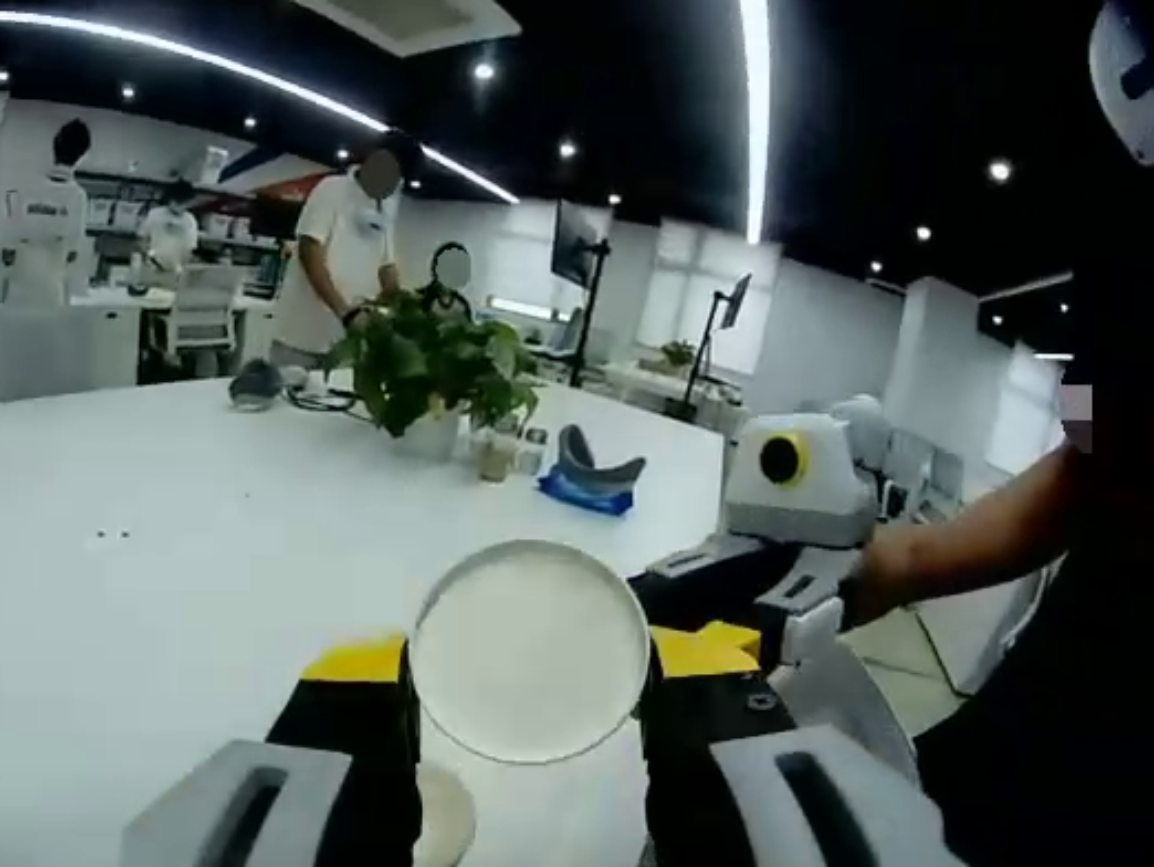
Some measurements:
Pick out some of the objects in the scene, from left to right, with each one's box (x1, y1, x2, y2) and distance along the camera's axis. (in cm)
- white office chair: [166, 265, 243, 376], 244.1 cm
- gray curved object: [228, 358, 283, 409], 89.0 cm
- black monitor: [250, 195, 303, 241], 339.1 cm
- green potted plant: [325, 292, 537, 456], 74.0 cm
- white round lid: [409, 540, 650, 763], 8.8 cm
- small glass jar: [478, 429, 517, 482], 85.8 cm
- blue wipes packet: [537, 462, 634, 518], 84.2 cm
- black monitor: [553, 201, 599, 288], 215.1 cm
- gray curved object: [559, 425, 646, 495], 82.1 cm
- green potted plant: [661, 341, 696, 374], 427.4 cm

